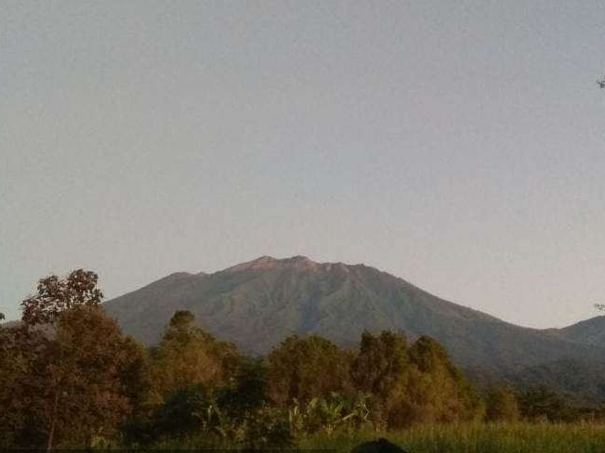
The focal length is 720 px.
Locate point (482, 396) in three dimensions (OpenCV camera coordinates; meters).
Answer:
(19.12, 18.09, 75.90)

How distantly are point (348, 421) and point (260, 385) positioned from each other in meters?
3.91

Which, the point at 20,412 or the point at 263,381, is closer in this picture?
the point at 20,412

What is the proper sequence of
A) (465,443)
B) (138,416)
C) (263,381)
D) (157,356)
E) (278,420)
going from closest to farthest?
1. (465,443)
2. (278,420)
3. (263,381)
4. (138,416)
5. (157,356)

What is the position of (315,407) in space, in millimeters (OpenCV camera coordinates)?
(530, 7388, 29095)

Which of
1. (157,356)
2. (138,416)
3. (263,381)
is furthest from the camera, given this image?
(157,356)

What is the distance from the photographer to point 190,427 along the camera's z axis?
2881 cm

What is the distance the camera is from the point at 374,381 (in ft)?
174

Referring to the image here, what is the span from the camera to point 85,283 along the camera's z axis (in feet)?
76.3

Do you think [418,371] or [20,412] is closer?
[20,412]

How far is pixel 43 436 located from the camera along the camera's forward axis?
29.8 m

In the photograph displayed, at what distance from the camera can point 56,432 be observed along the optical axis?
23.0 metres

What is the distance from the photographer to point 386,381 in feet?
170

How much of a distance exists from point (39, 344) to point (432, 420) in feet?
104

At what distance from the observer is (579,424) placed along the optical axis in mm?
18525

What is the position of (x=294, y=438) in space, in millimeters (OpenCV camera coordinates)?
(-246, 6265, 21109)

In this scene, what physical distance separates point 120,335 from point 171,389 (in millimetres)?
22328

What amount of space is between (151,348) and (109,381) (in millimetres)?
43900

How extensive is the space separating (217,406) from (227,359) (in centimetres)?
3103

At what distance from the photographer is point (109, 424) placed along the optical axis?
22805mm

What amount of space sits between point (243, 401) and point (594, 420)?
1413 cm

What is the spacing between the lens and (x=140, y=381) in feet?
154

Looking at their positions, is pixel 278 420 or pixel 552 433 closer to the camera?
pixel 552 433
